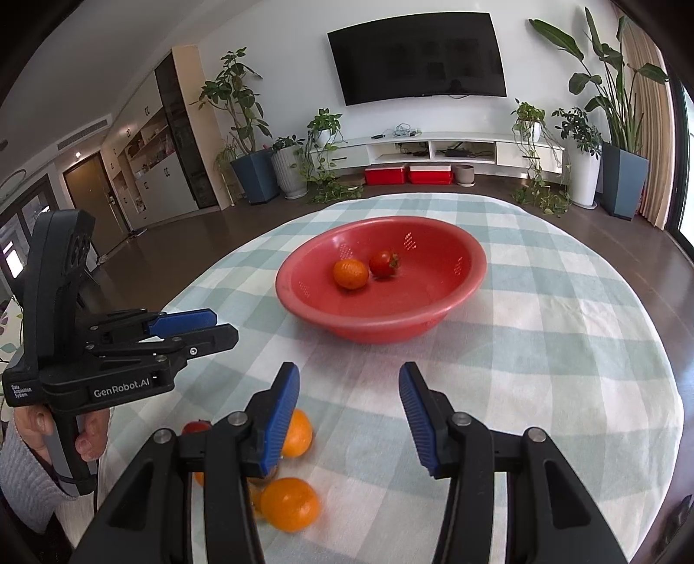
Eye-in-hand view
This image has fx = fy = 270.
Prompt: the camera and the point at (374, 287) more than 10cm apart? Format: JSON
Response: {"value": true}

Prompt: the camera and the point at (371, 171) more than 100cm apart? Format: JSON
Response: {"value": true}

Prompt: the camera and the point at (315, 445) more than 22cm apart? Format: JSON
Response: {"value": false}

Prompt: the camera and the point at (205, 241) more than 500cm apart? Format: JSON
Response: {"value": false}

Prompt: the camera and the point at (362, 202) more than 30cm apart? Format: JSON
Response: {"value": true}

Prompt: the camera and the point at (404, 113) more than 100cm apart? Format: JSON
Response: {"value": true}

